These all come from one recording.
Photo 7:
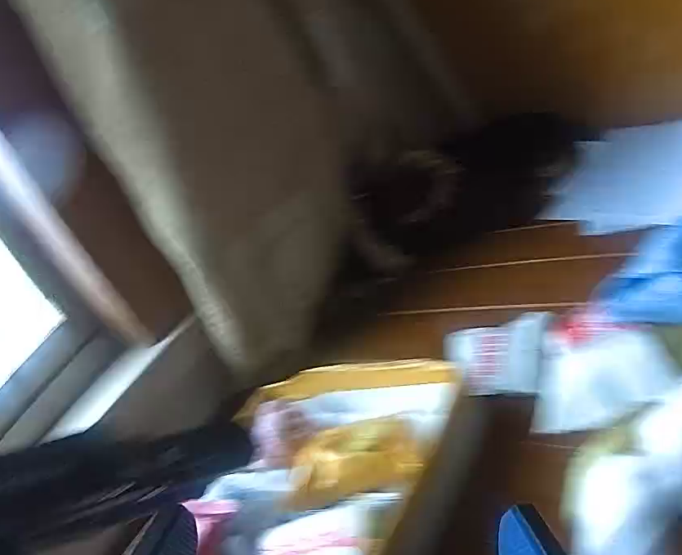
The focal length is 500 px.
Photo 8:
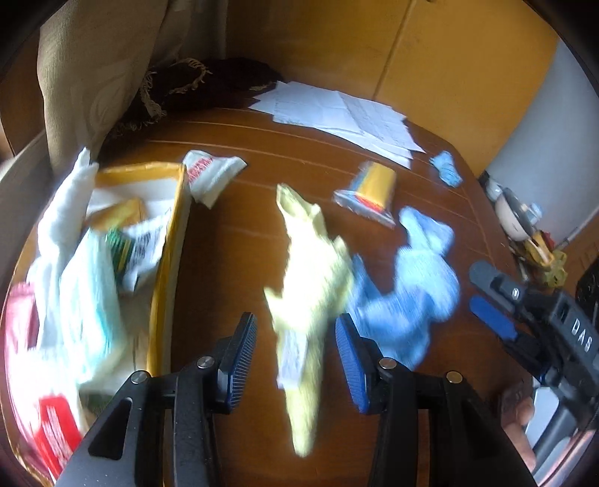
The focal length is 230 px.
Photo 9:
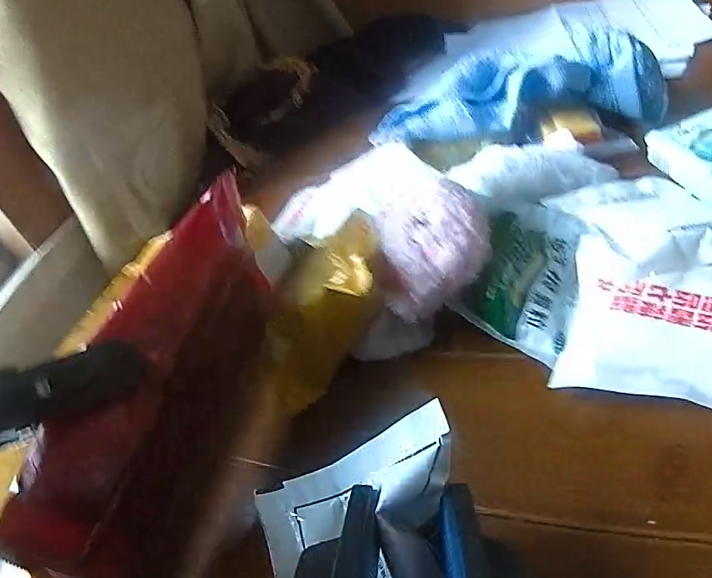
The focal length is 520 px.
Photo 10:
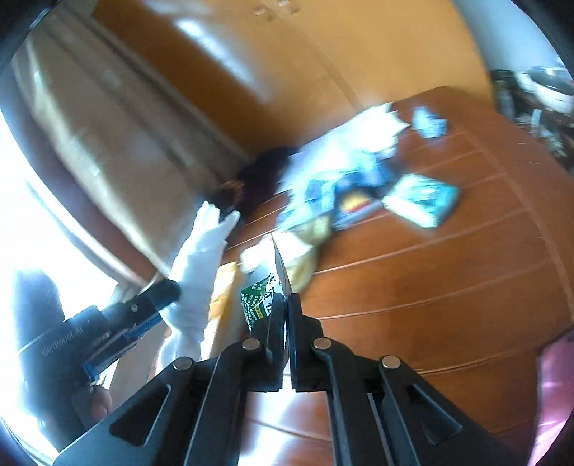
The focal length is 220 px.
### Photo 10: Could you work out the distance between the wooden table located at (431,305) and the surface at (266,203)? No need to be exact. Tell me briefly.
roughly 45 cm

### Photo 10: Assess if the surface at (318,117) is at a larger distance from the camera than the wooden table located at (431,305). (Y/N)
Y

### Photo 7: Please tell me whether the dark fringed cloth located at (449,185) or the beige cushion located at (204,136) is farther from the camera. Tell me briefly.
That would be the dark fringed cloth.

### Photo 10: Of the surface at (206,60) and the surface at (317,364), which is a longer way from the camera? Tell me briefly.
It would be the surface at (206,60).

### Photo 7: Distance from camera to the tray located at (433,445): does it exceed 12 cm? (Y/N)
Y

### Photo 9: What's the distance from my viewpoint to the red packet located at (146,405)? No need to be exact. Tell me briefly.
Around 17 cm.

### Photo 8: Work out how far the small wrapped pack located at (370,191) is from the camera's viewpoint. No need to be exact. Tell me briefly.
That's 23 cm.

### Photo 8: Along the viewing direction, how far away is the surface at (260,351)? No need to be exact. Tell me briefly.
Somewhere near 15 cm.

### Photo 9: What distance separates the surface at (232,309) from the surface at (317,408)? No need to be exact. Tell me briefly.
I'd say 6 cm.

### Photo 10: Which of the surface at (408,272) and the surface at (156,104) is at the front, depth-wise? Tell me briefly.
the surface at (408,272)

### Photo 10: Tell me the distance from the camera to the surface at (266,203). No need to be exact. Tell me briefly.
The surface at (266,203) sits about 54 cm away.

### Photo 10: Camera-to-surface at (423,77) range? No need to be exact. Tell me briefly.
Depth: 38 cm.

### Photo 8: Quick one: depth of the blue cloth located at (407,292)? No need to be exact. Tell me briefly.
About 15 cm from the camera.

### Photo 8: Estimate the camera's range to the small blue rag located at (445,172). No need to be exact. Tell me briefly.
It's about 33 cm away.

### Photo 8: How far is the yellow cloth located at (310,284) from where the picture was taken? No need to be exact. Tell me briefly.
Close to 16 cm.

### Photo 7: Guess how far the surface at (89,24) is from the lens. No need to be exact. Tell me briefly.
Roughly 34 cm from the viewpoint.

